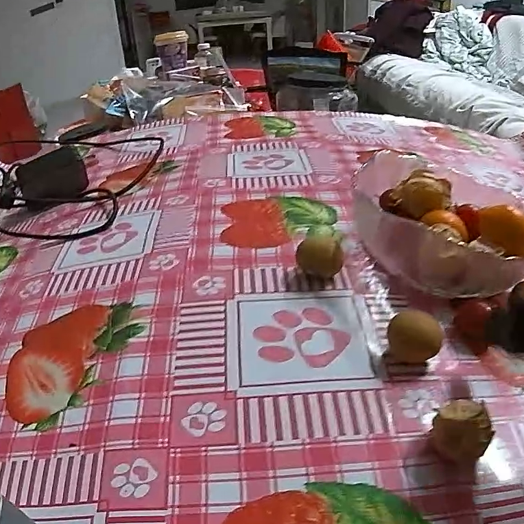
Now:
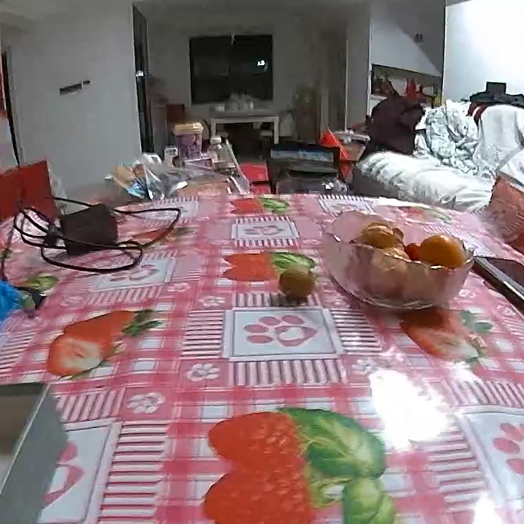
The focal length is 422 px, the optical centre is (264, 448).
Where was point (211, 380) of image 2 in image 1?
[216, 433]
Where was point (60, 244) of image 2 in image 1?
[18, 202]
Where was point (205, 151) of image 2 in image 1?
[192, 59]
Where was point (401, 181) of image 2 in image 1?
[410, 85]
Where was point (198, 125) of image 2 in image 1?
[182, 34]
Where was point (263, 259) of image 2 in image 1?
[270, 209]
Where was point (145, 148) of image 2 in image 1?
[128, 56]
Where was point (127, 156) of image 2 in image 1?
[105, 72]
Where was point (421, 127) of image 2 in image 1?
[430, 31]
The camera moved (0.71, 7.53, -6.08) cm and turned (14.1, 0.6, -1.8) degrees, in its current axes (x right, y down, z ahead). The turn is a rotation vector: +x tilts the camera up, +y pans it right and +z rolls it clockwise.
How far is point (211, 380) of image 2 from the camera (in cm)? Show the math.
Same point in image 1: (216, 433)
Lens distortion: small
Without the rotation = (216, 433) rotated by (-14.1, -0.6, 1.8) degrees = (209, 537)
Shift in y = 537 - 380 = 157 px
Pixels from centre = 537 - 448 = 89 px
Depth = (focal length * move down - pixels from centre * move ahead) / shift = (422 * 7.53 - 89 * (-6.08)) / 157 = (3177.66 - (-541.12)) / 157 = 3718.78 / 157 = 23.7 cm
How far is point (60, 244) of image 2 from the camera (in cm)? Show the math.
Same point in image 1: (18, 202)
Lens distortion: too large to triangulate
Depth by eye: about 40.0 cm
